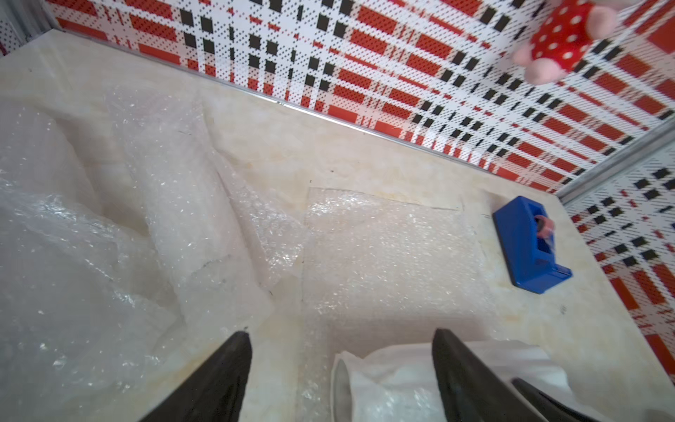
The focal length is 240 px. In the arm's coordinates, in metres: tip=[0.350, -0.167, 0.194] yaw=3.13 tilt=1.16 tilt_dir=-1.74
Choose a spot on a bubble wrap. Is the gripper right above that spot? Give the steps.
Bubble wrap: at (392, 277)
Spot straight below the gripper: (276, 380)
Error right in the image ≈ 0.143 m
Error up in the image ≈ 0.116 m
Image right, in the arm's axes = (cos(yaw), sin(yaw)) = (cos(3.13), sin(3.13)) = (-1.000, 0.012)
Image up, in the arm's axes = (-sin(yaw), cos(yaw)) = (-0.012, -1.000)
Move = error right × image right + error up × image up = 0.143 × (-1.000, 0.012) + 0.116 × (-0.012, -1.000) = (-0.144, -0.114) m
Goal = tip + move = (0.350, -0.167) + (-0.144, -0.114) = (0.206, -0.281) m
Length of the move = √((-0.144)² + (-0.114)²) = 0.184 m
Lined up (within 0.02 m)? 0.184 ≥ 0.02, so no
